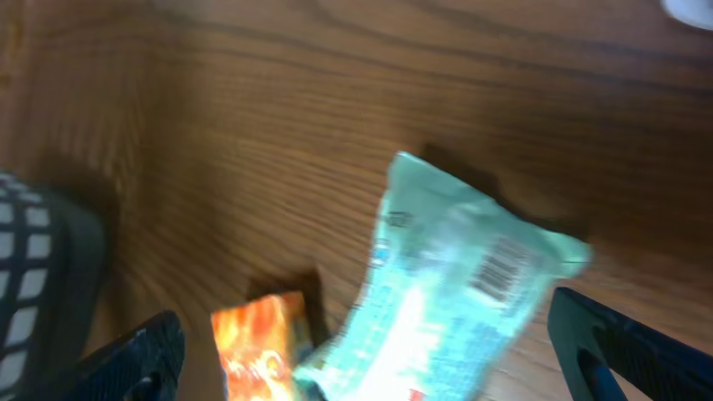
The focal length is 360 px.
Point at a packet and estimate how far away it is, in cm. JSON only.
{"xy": [261, 329], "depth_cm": 18.3}
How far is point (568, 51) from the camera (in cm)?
15.3
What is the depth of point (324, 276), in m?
0.202
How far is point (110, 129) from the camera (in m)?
0.347
